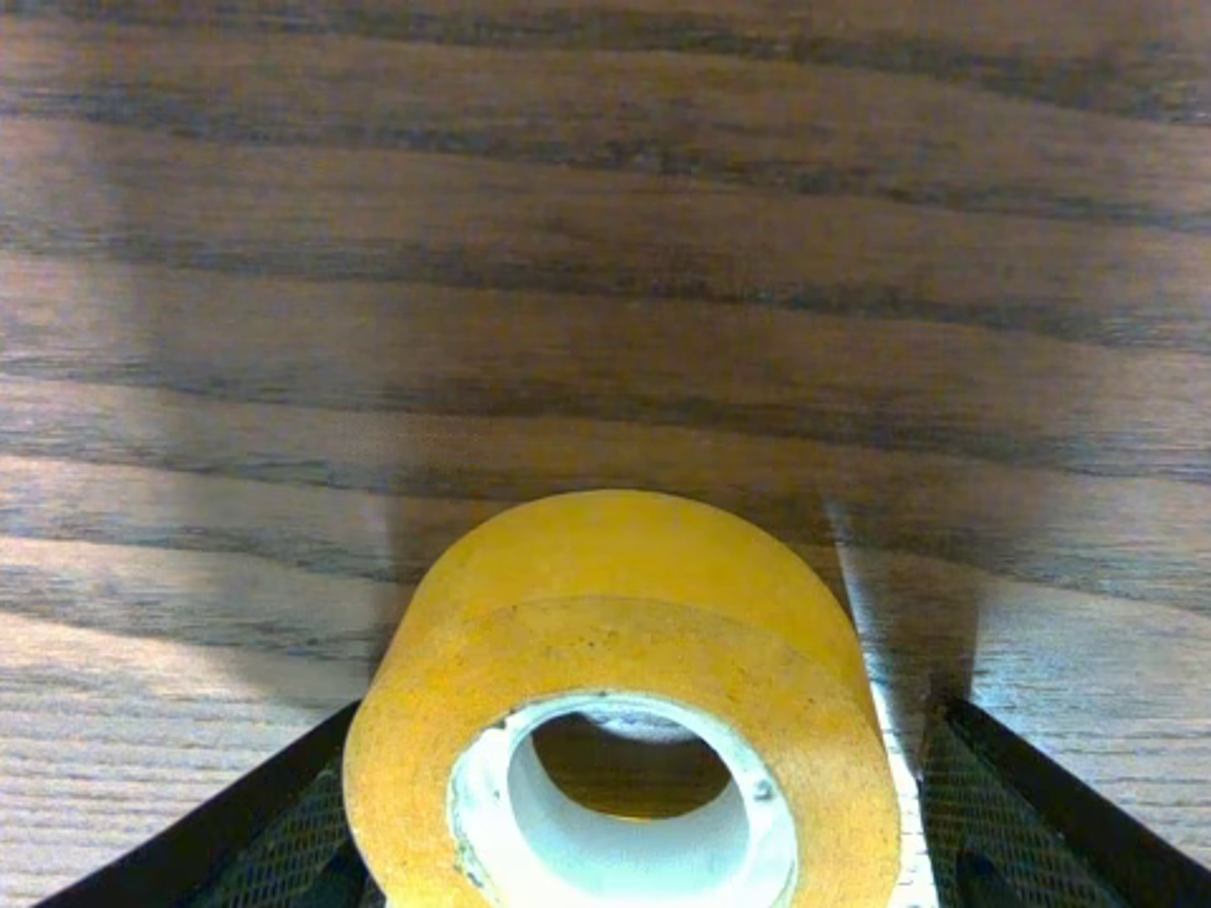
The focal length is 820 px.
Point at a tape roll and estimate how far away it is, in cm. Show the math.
Pixel: (614, 604)
Edges: (364, 699), (869, 699)
Size in the image = 869 - 364 = 505 px
Physical size ≈ 4.4 cm
Distance = focal length * physical size / size in the image = 820 * 4.4 / 505 = 7.1 cm
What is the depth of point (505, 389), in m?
0.078
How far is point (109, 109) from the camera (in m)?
0.068
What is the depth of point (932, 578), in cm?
8.5
